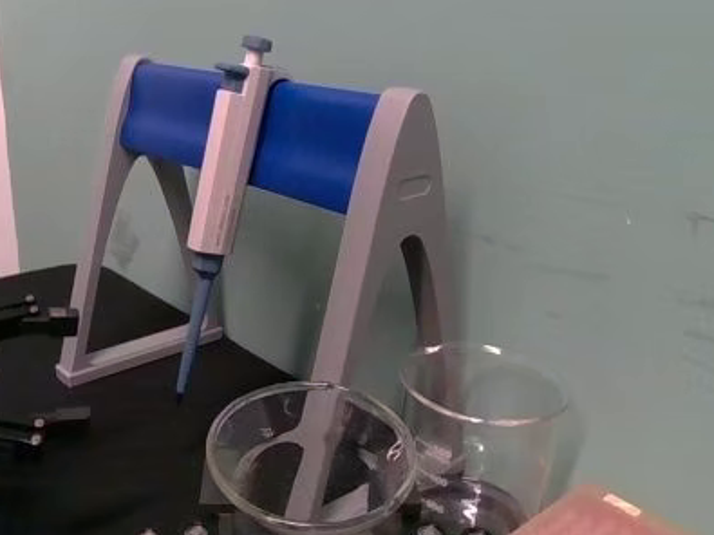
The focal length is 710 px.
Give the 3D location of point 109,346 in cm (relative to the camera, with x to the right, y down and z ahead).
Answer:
(-23.9, 7.7, 66.8)

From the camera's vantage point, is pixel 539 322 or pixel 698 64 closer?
pixel 698 64

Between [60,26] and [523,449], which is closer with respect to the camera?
[523,449]

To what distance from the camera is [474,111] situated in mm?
456

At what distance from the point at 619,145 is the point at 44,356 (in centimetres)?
50.7

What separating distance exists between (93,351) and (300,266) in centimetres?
22.4

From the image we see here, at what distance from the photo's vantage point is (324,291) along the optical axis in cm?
59.3

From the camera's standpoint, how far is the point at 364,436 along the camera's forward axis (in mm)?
167

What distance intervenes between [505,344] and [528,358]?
1.37 inches

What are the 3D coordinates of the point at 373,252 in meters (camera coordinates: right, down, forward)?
(0.008, -0.008, 0.385)

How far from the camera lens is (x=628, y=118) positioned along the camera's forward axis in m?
0.392

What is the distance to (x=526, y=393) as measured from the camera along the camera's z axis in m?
0.435

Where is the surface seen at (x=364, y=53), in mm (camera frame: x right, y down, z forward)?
(4, -152, 506)

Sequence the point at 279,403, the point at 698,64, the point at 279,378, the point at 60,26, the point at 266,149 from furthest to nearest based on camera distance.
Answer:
the point at 60,26, the point at 279,378, the point at 266,149, the point at 698,64, the point at 279,403

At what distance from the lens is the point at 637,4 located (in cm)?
37.6

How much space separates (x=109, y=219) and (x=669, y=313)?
0.415m

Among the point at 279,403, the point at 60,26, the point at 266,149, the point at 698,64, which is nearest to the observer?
the point at 279,403

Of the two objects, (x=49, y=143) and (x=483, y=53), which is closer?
(x=483, y=53)

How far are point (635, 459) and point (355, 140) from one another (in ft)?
0.803

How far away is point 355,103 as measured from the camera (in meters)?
0.402

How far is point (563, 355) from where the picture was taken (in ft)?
1.475

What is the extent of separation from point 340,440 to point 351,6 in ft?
1.329

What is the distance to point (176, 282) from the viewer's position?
763mm
